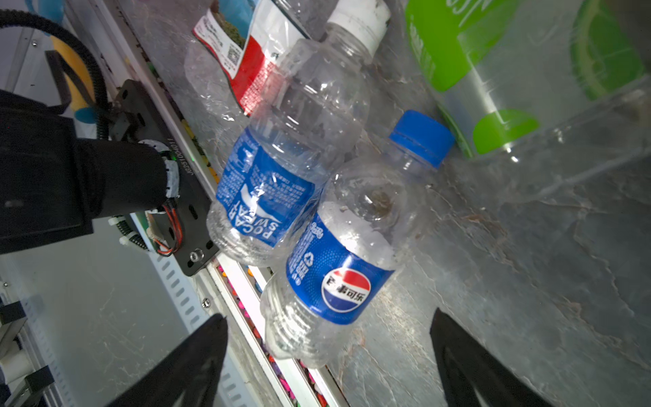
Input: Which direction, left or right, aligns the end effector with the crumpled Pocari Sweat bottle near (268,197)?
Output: left
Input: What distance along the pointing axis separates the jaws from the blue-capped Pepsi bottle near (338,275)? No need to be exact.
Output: 3 cm
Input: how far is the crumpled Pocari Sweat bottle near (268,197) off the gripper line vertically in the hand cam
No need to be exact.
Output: 3 cm up
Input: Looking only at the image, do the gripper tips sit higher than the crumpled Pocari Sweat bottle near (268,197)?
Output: no
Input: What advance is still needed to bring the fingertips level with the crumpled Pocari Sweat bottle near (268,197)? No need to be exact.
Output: 6 cm
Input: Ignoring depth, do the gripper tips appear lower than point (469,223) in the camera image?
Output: yes
